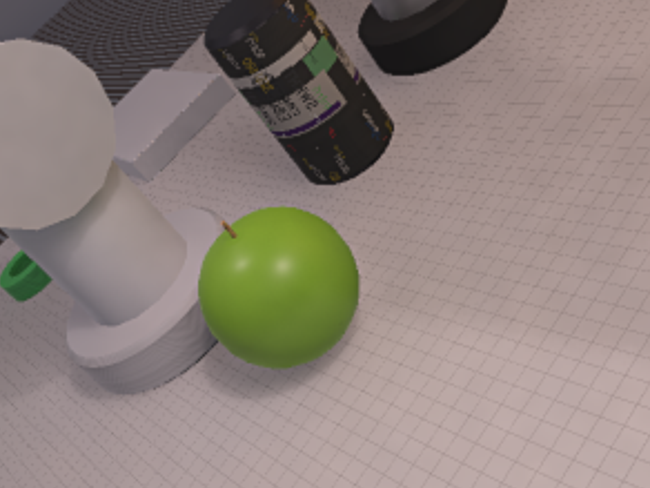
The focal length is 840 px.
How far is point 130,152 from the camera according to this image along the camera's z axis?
0.702 metres

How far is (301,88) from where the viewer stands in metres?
0.482

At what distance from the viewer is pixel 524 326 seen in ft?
1.224

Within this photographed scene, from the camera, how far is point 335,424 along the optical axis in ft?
1.287

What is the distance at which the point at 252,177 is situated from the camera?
60.2cm

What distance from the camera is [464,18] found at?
54.1 centimetres

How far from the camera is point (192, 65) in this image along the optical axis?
33.29 inches
